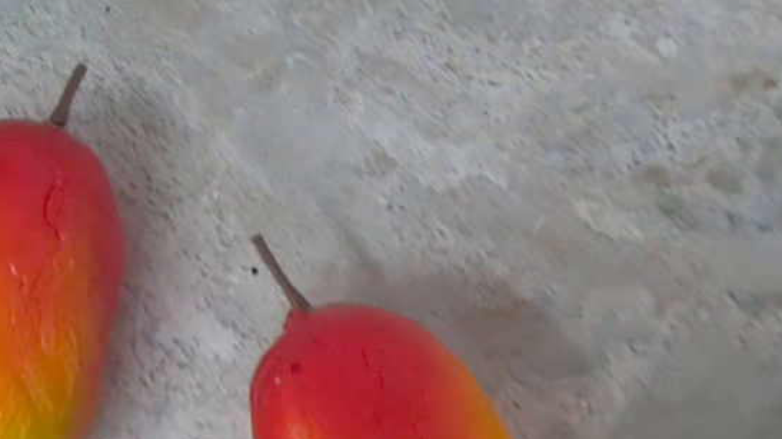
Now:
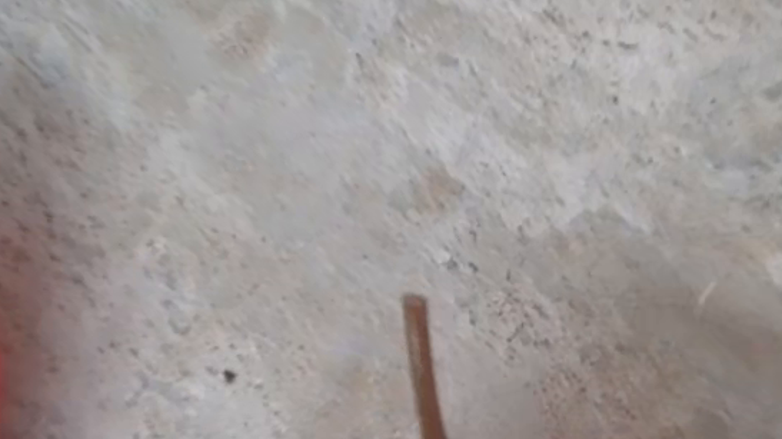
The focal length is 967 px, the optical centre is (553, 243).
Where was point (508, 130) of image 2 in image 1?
[423, 131]
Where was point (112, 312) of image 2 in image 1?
[184, 234]
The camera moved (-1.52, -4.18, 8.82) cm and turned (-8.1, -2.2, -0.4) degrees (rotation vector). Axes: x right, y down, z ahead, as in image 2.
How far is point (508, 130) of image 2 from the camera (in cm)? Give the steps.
Match in image 1: (423, 131)
Lens distortion: small
With the camera's turn undone = (423, 131) rotated by (8.1, 2.2, 0.4) degrees = (459, -11)
Shift in y = -11 − 130 = -141 px
Pixels from centre = -11 − 243 = -254 px
Depth = (focal length × move down − pixels from centre × move ahead) ÷ shift = (967 × (-4.18) − (-254) × 8.82) ÷ (-141) = (-4042.06 − (-2240.28)) ÷ (-141) = -1801.78 ÷ (-141) = 12.8 cm
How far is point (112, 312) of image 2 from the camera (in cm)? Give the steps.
Match in image 1: (184, 234)
Lens distortion: small
With the camera's turn undone = (184, 234) rotated by (8.1, 2.2, 0.4) degrees = (223, 95)
Shift in y = 95 − 312 = -217 px
Pixels from centre = 95 − 243 = -148 px
Depth = (focal length × move down − pixels from centre × move ahead) ÷ shift = (967 × (-4.18) − (-148) × 8.82) ÷ (-217) = (-4042.06 − (-1305.36)) ÷ (-217) = -2736.7 ÷ (-217) = 12.6 cm
